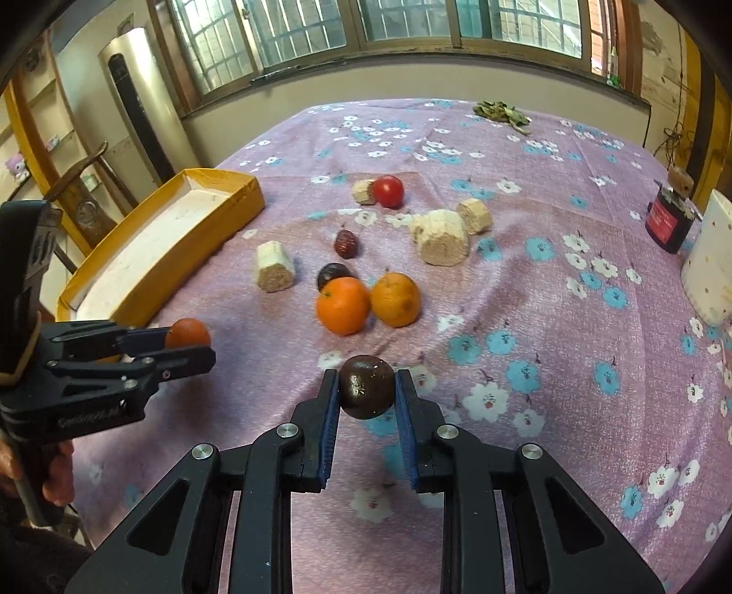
> Along the viewing direction, how far away is the spot at <410, 208>? (in metres) Round it. Digits only.
0.24
> Let me know whether the spot at <344, 323> is farther from the camera than 0.1 m. Yes or no?
Yes
> Please tell me the depth of the spot at <447, 349> as seen from the camera. (in metres) Round it. Digits only.
0.15
